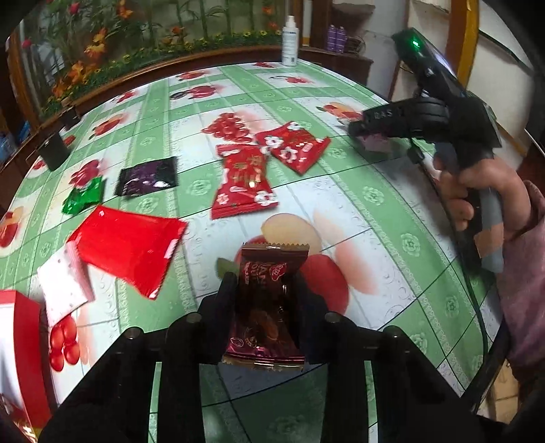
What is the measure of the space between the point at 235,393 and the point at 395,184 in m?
0.225

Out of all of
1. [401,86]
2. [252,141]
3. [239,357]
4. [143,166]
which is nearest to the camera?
[239,357]

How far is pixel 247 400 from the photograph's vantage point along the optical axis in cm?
8.4

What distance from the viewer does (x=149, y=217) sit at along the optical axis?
145mm

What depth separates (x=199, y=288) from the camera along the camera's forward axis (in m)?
0.125

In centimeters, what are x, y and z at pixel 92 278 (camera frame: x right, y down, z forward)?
(-13.6, 4.4, 12.3)

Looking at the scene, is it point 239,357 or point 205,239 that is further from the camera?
point 205,239

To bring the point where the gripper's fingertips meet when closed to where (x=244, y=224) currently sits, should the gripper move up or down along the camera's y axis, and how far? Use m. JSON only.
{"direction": "up", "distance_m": 0.034}

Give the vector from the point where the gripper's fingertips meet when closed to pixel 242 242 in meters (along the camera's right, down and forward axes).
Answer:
(-0.014, -0.022, 0.015)

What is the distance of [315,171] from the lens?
191 millimetres

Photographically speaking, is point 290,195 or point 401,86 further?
point 401,86

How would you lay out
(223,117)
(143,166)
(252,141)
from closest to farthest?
(143,166) → (252,141) → (223,117)

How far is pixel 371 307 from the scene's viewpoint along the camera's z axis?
0.378ft

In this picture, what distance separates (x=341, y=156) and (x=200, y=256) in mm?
173

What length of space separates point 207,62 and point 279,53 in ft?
1.490

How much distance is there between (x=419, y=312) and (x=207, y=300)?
14.1 centimetres

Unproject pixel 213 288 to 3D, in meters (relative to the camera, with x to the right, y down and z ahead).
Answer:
(-0.031, 0.041, 0.125)

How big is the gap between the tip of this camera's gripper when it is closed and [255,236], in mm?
32

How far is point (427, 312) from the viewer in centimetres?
10.7

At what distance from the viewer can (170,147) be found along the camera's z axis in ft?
0.724

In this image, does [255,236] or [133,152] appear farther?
[133,152]

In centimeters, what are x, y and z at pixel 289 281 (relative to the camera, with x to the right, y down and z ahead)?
(1.4, 3.1, 10.7)

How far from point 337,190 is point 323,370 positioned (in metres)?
0.144

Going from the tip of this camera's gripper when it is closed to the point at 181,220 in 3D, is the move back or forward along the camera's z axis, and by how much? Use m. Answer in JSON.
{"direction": "forward", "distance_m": 0.021}

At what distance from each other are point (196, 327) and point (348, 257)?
0.110 meters

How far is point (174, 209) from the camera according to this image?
0.164 m

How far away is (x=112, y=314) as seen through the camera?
109 millimetres
